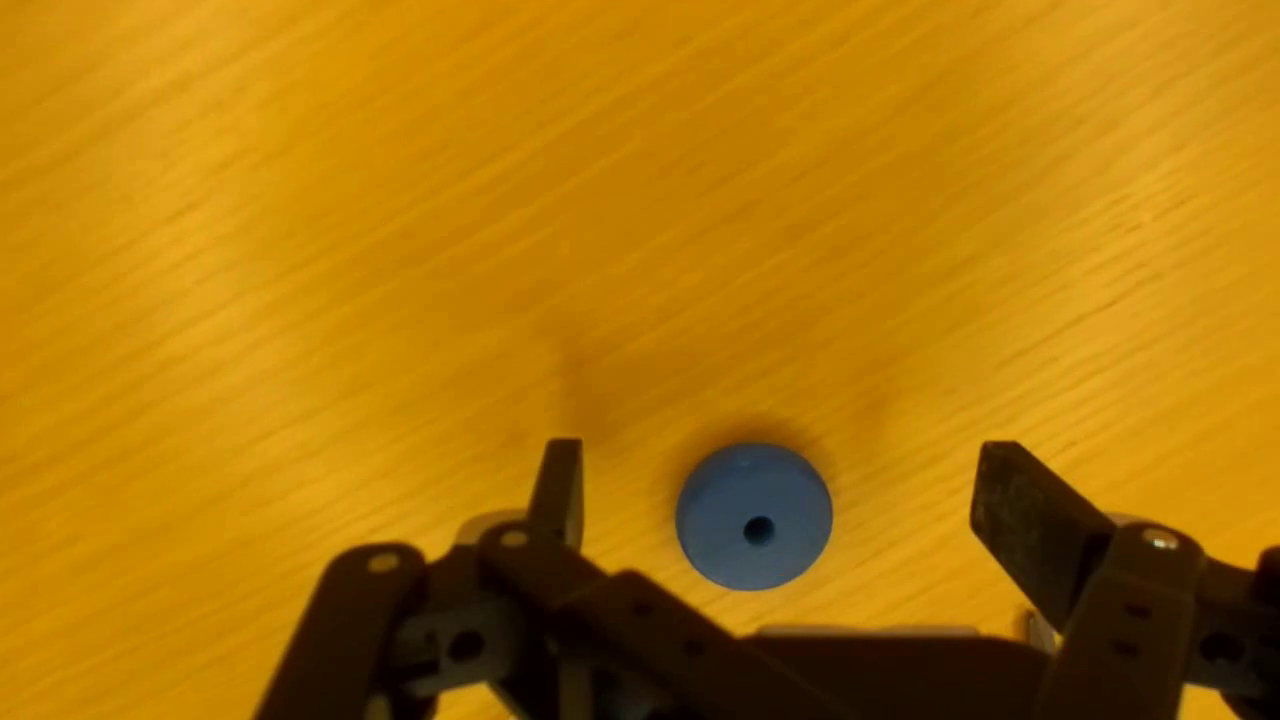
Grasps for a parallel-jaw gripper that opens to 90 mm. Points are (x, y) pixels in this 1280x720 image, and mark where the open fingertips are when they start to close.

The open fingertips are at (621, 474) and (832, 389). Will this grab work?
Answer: No

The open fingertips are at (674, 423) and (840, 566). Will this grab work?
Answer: Yes

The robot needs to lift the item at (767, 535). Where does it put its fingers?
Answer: [[639, 554], [865, 462]]

